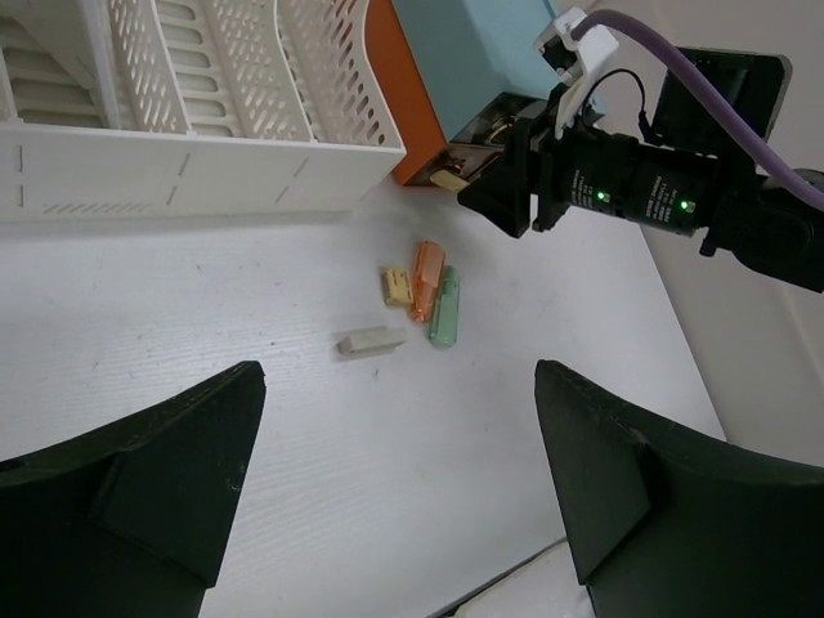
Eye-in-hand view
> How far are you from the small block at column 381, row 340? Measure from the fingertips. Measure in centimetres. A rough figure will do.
25 centimeters in a straight line.
